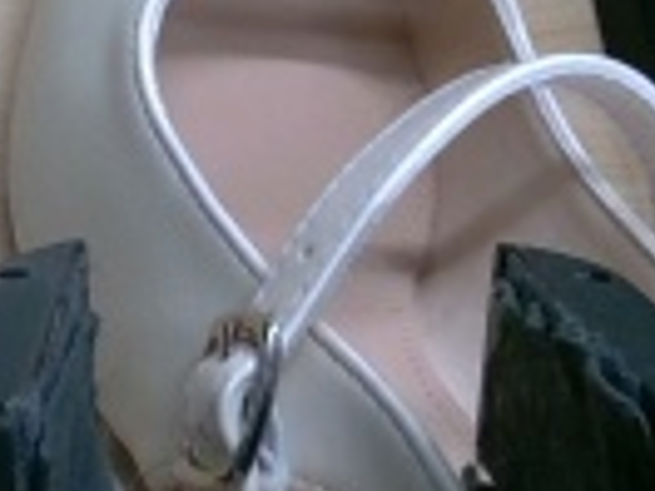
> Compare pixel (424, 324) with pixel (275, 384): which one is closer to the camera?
The nearer one is pixel (275, 384).
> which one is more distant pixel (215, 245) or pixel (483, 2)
Pixel (483, 2) lies farther out.
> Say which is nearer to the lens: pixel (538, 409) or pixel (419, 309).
It's pixel (538, 409).
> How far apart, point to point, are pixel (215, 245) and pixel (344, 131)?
Roughly 0.084 m in a straight line.
